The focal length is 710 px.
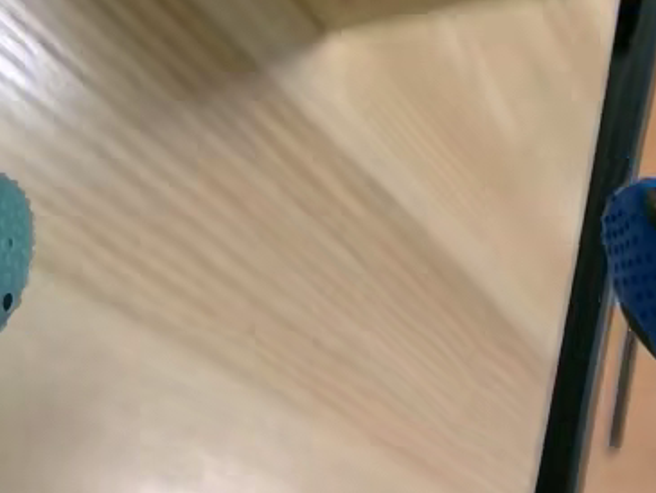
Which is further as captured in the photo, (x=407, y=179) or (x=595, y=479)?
(x=595, y=479)

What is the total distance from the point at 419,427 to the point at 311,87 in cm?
13.0

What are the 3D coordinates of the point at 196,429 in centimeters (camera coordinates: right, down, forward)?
(-3.3, 4.6, 18.8)

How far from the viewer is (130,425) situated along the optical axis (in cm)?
17.3

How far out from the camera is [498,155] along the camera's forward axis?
0.308 meters

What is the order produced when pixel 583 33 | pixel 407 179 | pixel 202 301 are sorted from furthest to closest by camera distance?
pixel 583 33, pixel 407 179, pixel 202 301

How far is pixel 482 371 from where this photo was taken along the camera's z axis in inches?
11.61

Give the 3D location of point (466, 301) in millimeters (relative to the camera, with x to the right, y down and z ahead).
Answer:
(56, 22, 285)

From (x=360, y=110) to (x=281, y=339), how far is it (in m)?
0.081

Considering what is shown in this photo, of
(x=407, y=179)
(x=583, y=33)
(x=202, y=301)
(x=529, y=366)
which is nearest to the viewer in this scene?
(x=202, y=301)

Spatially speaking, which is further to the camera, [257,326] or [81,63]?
[257,326]

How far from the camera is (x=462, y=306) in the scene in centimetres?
28.4

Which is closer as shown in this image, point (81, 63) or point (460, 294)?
point (81, 63)

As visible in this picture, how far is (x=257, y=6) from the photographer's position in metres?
0.200

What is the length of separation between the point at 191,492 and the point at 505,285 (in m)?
0.174

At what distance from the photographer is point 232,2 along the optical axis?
193mm

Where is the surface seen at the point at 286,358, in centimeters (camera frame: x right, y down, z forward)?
(-1.2, 3.2, 21.1)

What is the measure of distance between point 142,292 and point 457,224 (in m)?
0.144

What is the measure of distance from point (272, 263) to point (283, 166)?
29mm

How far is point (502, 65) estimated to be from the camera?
31.2cm

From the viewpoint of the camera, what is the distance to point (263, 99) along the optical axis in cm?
20.2

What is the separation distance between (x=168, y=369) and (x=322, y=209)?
0.228ft

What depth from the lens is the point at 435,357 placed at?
10.59 inches
